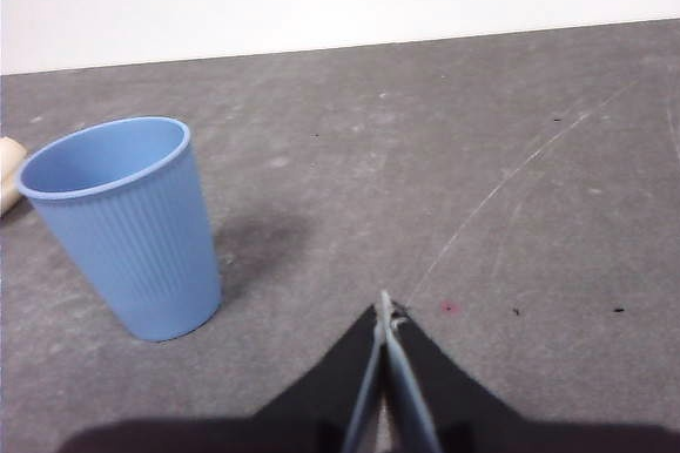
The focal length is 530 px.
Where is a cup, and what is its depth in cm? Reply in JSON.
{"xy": [123, 222], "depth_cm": 24.7}
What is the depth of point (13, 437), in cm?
25.7
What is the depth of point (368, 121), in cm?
51.5
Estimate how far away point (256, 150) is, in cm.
49.3
